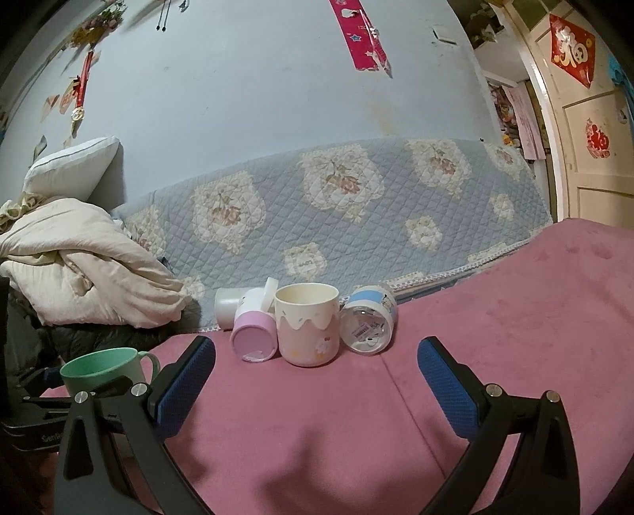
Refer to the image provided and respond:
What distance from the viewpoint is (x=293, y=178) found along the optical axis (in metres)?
0.558

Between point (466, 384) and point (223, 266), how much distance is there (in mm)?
561

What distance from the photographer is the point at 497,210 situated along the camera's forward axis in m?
0.534

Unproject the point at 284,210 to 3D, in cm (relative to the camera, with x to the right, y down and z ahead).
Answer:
(-7.7, -13.4, 55.8)

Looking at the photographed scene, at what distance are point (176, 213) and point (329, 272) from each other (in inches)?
16.98

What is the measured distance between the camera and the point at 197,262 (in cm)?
55.7

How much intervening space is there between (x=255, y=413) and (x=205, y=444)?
2.59 inches

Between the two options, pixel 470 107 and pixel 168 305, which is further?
pixel 470 107

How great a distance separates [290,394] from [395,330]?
18.7cm

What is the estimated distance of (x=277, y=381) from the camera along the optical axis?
27.1cm

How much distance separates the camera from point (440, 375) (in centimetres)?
8.2

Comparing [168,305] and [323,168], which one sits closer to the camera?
[168,305]

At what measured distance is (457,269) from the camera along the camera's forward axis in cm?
49.9

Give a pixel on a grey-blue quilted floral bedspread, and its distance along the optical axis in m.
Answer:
(357, 222), 0.553 m

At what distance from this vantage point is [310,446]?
6.76 inches

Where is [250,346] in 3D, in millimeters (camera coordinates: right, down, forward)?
(-90, 106, 307)

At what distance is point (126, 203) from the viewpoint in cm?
56.4

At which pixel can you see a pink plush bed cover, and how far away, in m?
(456, 337), 0.280 m

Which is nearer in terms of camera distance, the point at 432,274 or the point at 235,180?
the point at 432,274

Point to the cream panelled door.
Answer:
(594, 159)
